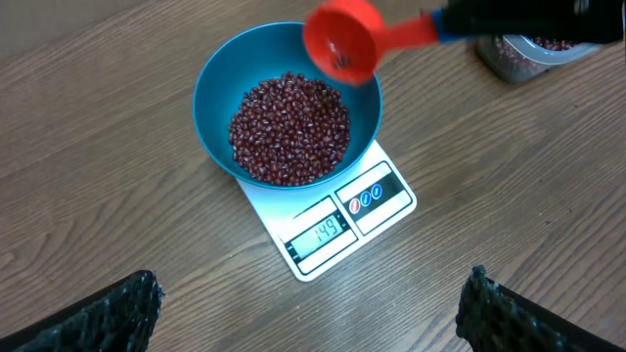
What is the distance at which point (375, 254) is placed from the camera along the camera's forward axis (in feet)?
1.111

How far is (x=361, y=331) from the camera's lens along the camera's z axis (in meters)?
0.315

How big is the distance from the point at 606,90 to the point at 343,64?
1.260 feet

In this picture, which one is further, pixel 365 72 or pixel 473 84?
pixel 473 84

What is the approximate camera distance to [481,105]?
398 mm

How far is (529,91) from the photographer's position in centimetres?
40.6

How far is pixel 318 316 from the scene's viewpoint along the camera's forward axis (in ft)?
1.045

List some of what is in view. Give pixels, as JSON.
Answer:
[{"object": "clear tub", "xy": [533, 54]}]

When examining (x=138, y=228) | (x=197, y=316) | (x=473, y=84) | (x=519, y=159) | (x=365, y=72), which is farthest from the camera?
(x=473, y=84)

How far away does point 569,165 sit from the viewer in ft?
1.226

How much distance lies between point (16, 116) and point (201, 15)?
26.5 cm

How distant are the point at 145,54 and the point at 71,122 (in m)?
0.125

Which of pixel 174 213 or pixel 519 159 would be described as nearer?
pixel 174 213

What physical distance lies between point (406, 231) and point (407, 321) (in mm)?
91

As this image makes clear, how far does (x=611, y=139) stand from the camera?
1.265 ft

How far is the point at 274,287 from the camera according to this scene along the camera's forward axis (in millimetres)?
326

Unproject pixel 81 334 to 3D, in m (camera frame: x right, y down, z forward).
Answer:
(-0.048, 0.033, 0.065)

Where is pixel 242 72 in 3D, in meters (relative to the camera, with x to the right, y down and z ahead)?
(-0.076, -0.108, 0.330)
